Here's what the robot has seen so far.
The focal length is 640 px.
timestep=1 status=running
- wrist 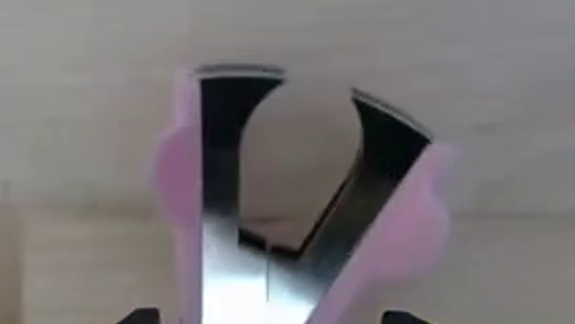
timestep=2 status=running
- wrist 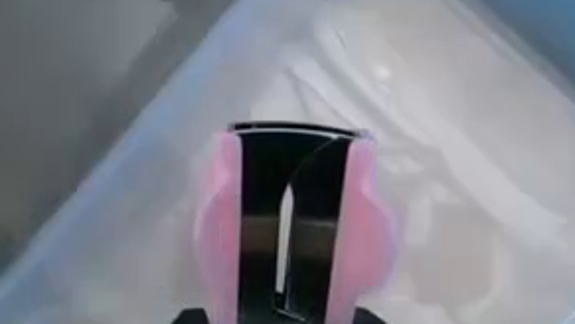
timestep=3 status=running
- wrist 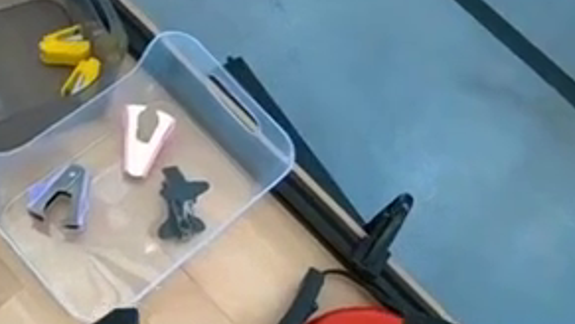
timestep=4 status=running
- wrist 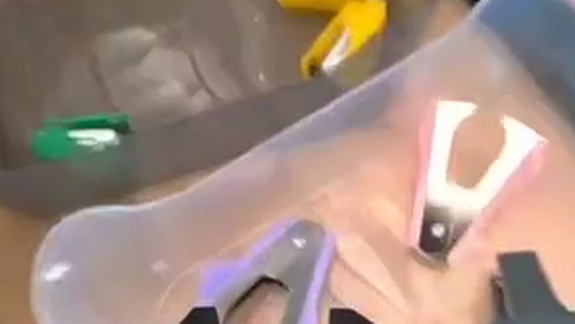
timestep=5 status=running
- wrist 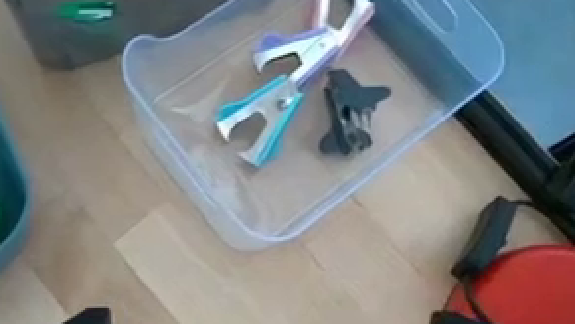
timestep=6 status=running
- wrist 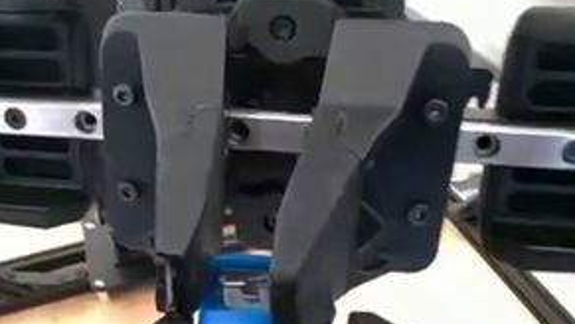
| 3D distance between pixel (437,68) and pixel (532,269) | 59 mm |
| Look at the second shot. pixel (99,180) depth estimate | 207 mm |
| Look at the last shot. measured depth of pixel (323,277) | 105 mm |
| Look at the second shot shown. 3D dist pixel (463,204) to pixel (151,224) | 98 mm |
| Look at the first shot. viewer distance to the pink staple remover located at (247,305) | 109 mm |
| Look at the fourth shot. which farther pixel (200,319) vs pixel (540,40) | pixel (540,40) |
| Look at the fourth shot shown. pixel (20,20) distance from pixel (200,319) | 252 mm |
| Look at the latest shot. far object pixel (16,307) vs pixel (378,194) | pixel (16,307) |
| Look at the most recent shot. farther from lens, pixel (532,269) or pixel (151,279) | pixel (151,279) |
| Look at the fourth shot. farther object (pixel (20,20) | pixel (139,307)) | pixel (20,20) |
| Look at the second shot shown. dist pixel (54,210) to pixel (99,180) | 19 mm |
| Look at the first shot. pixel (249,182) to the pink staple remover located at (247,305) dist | 22 mm |
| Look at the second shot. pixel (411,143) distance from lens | 201 mm |
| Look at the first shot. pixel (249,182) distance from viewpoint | 116 mm |
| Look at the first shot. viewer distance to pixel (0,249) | 112 mm |
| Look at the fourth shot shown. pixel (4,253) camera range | 261 mm |
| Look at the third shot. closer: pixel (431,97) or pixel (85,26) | pixel (85,26) |
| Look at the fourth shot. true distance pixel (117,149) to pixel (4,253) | 74 mm |
